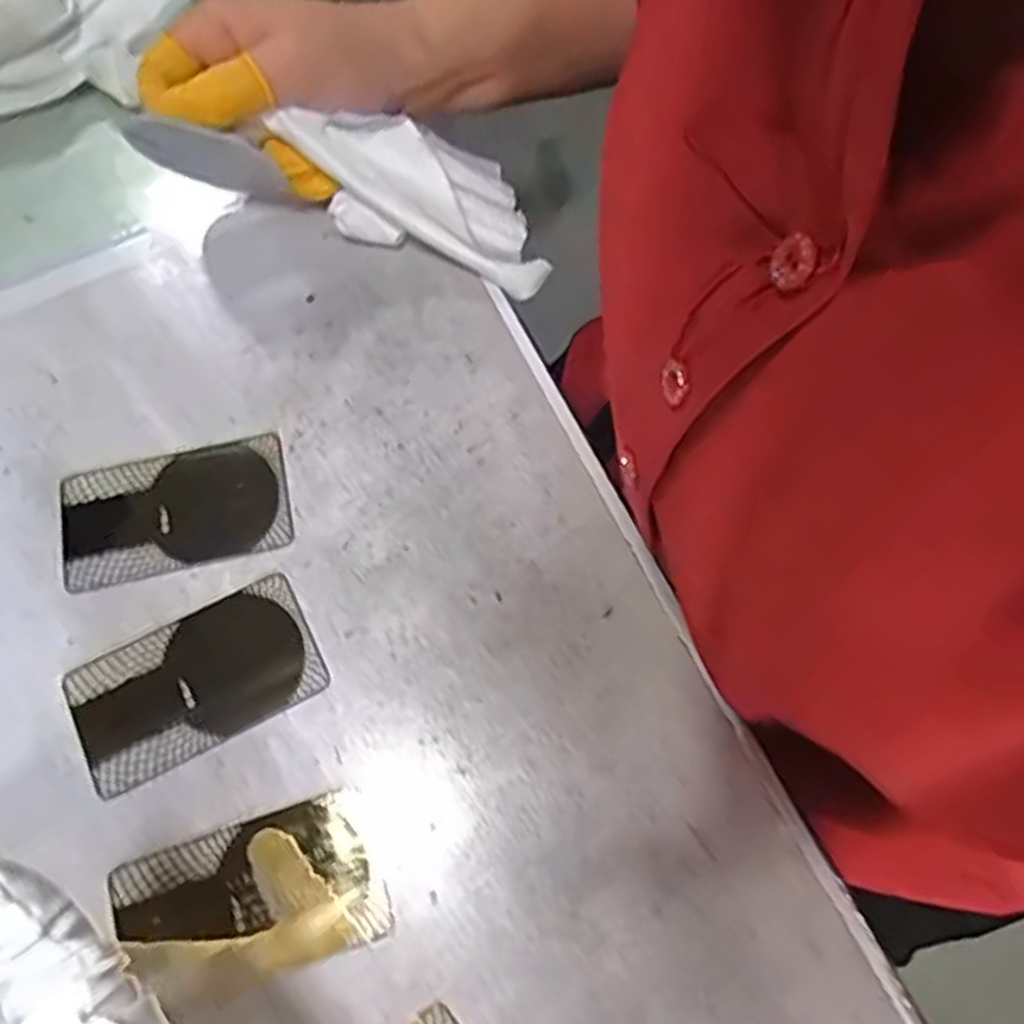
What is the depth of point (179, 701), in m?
0.29
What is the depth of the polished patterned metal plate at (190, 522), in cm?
31.9
